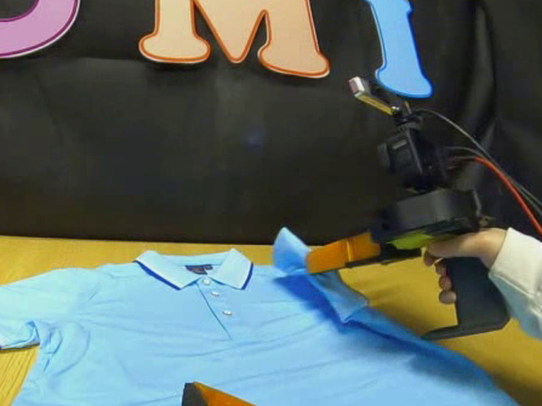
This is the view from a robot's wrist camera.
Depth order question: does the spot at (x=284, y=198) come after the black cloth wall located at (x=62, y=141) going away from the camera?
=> yes
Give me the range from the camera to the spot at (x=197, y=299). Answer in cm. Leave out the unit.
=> 42.1
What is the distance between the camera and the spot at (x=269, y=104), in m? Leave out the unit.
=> 0.640
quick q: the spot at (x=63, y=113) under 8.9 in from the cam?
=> no
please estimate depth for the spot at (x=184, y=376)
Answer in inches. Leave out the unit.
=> 10.6
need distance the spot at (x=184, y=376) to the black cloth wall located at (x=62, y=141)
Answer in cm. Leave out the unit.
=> 44.1
